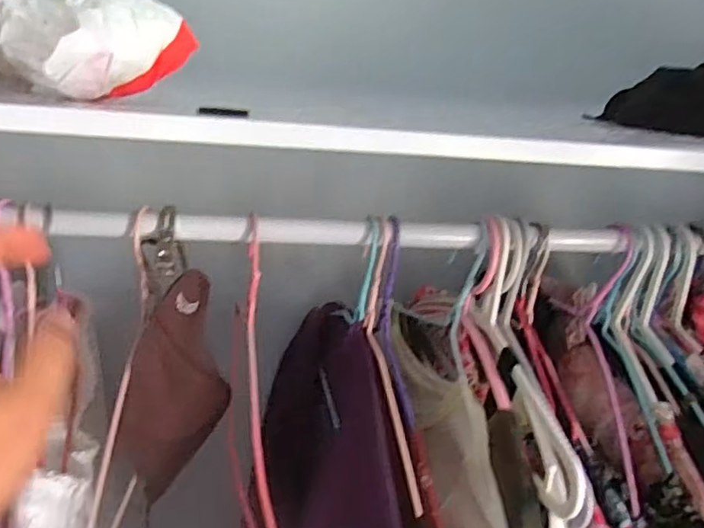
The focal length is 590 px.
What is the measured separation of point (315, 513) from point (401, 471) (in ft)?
0.281

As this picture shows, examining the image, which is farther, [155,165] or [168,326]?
[155,165]

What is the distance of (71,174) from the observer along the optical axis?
632 millimetres

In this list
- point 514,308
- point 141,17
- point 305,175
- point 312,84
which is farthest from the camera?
point 312,84

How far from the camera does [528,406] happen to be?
0.448 meters

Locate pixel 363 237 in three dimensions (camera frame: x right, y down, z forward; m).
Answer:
(0.009, -0.022, 0.490)

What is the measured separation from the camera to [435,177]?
0.868 metres

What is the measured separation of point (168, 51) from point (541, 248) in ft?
1.106

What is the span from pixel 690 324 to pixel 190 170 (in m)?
0.520

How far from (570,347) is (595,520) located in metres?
0.229

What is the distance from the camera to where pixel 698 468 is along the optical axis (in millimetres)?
469

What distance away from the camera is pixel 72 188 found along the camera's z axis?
0.639m

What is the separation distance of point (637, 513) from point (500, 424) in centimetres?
13.2

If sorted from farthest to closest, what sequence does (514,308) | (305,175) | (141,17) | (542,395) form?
(305,175)
(514,308)
(542,395)
(141,17)

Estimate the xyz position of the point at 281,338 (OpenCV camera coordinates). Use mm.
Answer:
(-86, 91, 724)

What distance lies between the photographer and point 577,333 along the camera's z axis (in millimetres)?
607

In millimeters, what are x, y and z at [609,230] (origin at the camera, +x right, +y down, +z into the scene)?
(237, -31, 553)

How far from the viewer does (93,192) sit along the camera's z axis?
649 mm

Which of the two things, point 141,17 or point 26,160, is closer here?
point 141,17

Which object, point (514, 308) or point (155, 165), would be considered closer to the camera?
point (514, 308)

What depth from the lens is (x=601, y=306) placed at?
568 mm

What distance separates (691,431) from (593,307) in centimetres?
13.3

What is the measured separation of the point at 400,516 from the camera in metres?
0.400
